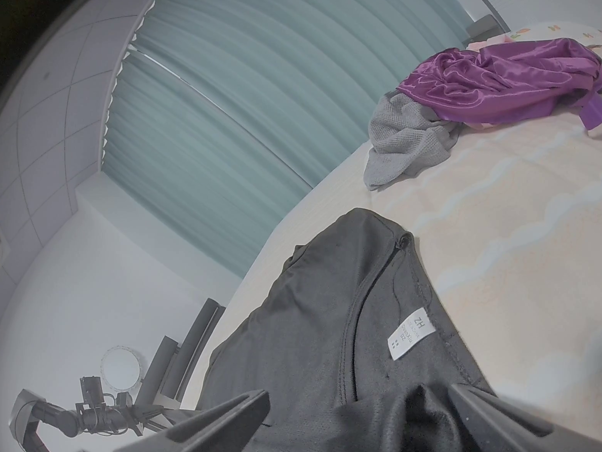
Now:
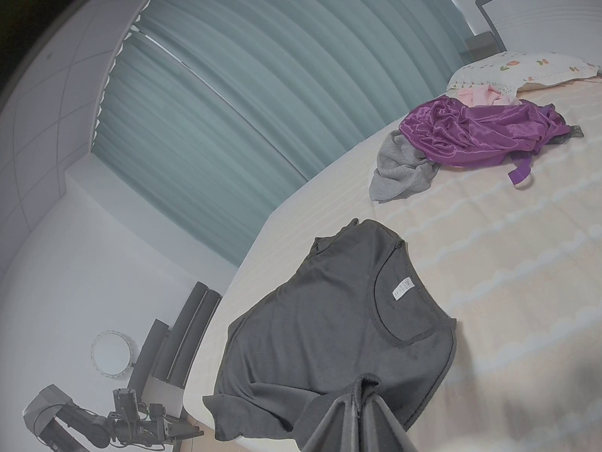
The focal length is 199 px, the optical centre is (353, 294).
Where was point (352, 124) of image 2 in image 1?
[356, 126]
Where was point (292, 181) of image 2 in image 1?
[297, 191]
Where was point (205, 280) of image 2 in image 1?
[216, 296]
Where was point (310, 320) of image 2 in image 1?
[268, 370]
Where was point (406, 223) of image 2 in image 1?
[416, 209]
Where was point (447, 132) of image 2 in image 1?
[464, 76]
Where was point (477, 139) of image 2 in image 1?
[511, 79]
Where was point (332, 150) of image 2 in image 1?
[336, 155]
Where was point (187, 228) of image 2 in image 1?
[197, 244]
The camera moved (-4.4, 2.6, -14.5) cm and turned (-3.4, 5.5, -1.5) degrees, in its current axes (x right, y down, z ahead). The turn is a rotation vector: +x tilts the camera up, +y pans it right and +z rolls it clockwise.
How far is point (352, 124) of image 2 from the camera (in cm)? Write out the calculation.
Same point in image 1: (356, 126)
Lens distortion: too large to triangulate
Depth by eye ~ 118.4 cm
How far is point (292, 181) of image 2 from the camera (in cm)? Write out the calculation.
Same point in image 1: (297, 191)
Lens distortion: too large to triangulate
Depth by eye ~ 156.4 cm
